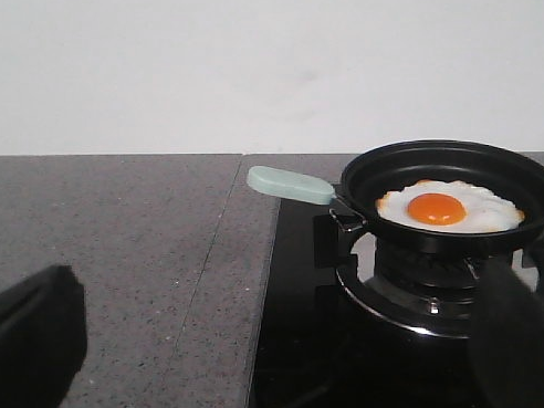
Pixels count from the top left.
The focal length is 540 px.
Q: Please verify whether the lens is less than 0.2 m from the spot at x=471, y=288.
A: Nope
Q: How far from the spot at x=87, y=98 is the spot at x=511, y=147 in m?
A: 0.552
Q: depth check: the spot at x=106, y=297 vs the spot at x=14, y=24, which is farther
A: spot at x=14, y=24
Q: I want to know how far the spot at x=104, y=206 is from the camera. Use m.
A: 0.613
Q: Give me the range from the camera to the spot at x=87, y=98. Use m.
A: 0.709
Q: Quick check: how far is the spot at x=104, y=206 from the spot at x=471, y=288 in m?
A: 0.400
